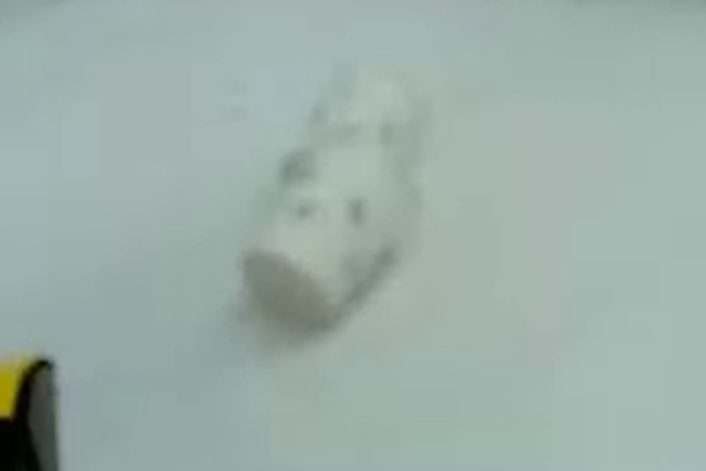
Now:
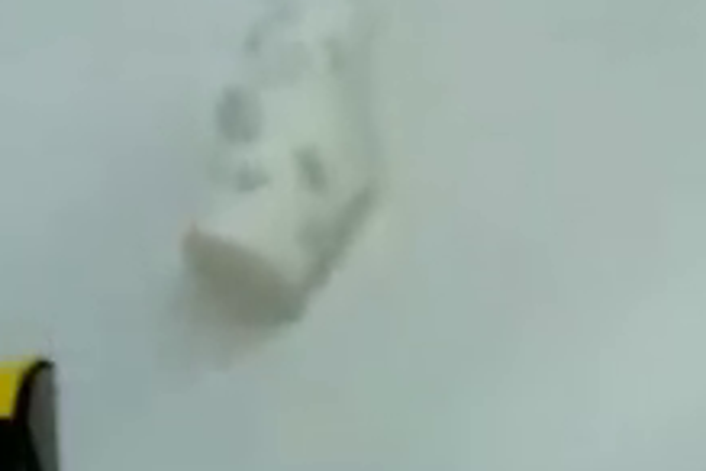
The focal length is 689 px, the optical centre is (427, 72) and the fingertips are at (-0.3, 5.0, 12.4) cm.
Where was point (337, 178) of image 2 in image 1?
[381, 224]
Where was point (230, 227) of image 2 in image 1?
[283, 246]
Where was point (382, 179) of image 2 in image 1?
[416, 237]
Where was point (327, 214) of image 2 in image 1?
[369, 250]
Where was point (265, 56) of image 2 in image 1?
[323, 124]
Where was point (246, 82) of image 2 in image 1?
[304, 146]
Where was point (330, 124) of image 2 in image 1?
[378, 181]
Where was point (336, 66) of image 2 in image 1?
[387, 139]
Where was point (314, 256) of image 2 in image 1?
[355, 284]
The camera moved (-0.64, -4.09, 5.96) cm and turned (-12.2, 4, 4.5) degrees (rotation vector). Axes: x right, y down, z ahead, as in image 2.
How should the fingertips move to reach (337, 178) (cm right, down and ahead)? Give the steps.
Match in image 1: (381, 224)
Lens distortion: small
With the camera's turn undone = (381, 224) rotated by (12.2, -4, -4.5) degrees = (340, 80)
Parallax in y = 80 - 178 = -98 px
Pixels from centre = 80 - 72 = 8 px
Depth = (focal length * move down - pixels from centre * move ahead) / parallax = (689 * (-4.09) - 8 * 5.96) / (-98) = (-2818.01 - 47.68) / (-98) = -2865.69 / (-98) = 29.2 cm
Right of the camera = (x - centre x) * depth / focal length = (337 - 427) * 29.2 / 689 = -3.8 cm
Down from the camera = (y - centre y) * depth / focal length = (178 - 72) * 29.2 / 689 = 4.5 cm
From the fingertips = (right, down, depth) - fingertips = (-3.8, 4.5, 29.2) - (-0.3, 5.0, 12.4) = (-3.5, -0.5, 16.8) cm
Between the fingers? no
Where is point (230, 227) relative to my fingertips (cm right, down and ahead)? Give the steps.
Match in image 1: (283, 246)
Lens distortion: small
With the camera's turn undone = (283, 246) rotated by (12.2, -4, -4.5) degrees = (246, 110)
Parallax in y = 110 - 227 = -117 px
Pixels from centre = 110 - 72 = 38 px
Depth = (focal length * move down - pixels from centre * move ahead) / parallax = (689 * (-4.09) - 38 * 5.96) / (-117) = (-2818.01 - 226.48) / (-117) = -3044.49 / (-117) = 26.0 cm
Right of the camera ≈ -7.8 cm
Down from the camera ≈ 6.2 cm
From the fingertips = (right, down, depth) - fingertips = (-7.8, 6.2, 26.0) - (-0.3, 5.0, 12.4) = (-7.5, 1.2, 13.6) cm
Between the fingers? no
